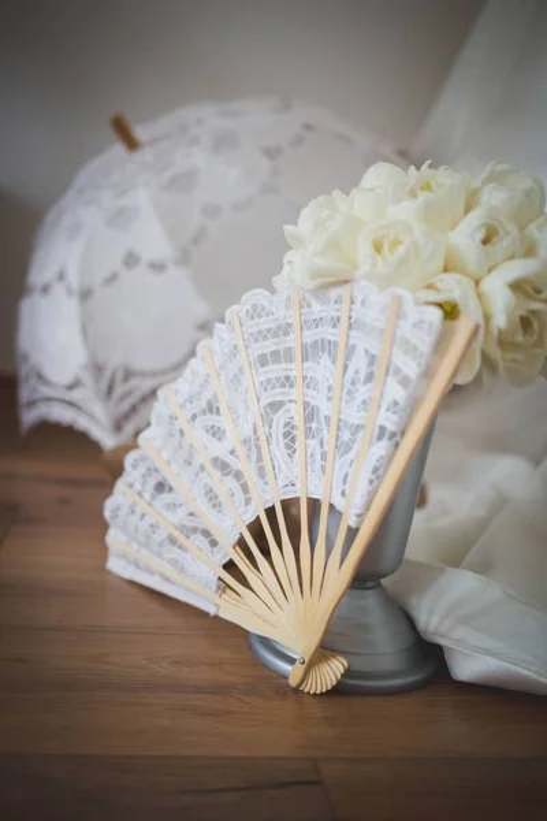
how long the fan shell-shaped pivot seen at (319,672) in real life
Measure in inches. About 1.4 inches.
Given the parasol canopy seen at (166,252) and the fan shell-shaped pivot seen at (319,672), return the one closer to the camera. The fan shell-shaped pivot.
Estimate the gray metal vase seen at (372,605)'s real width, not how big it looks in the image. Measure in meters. About 0.112 meters.
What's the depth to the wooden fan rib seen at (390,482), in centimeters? About 66.0 centimeters.
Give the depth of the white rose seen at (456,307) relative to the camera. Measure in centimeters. About 67.4 centimeters.
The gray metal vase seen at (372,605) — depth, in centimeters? About 74.3 centimeters.
